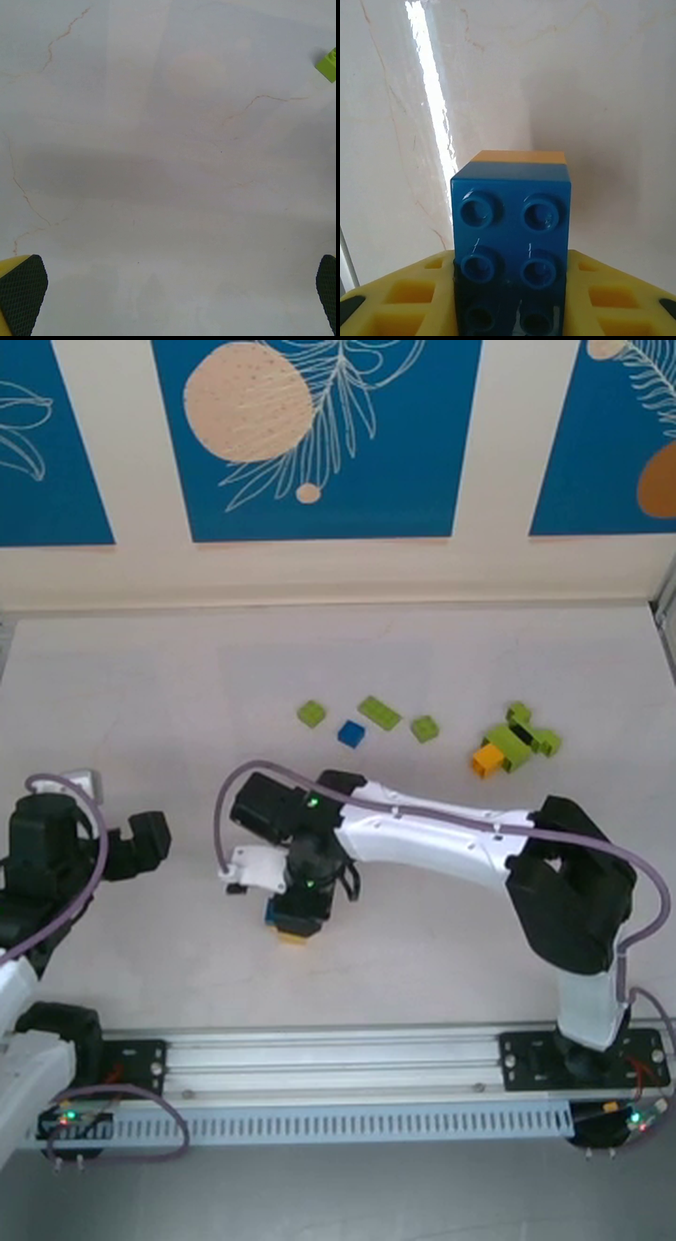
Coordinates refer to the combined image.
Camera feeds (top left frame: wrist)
### Please say whether the green brick at (334, 64) lies to the right of the robot's hand.
a) No
b) Yes
b

### What's the remaining forward stroke to the green brick at (334, 64)?
a) 29.5 cm
b) 55.5 cm
a

